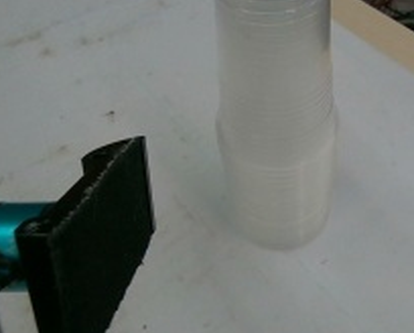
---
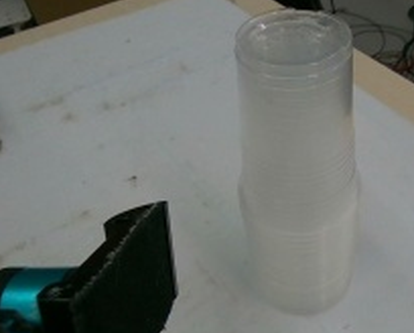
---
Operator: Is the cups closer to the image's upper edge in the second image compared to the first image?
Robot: no
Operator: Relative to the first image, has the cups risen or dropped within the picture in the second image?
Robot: dropped
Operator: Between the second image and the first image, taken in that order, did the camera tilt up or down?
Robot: down
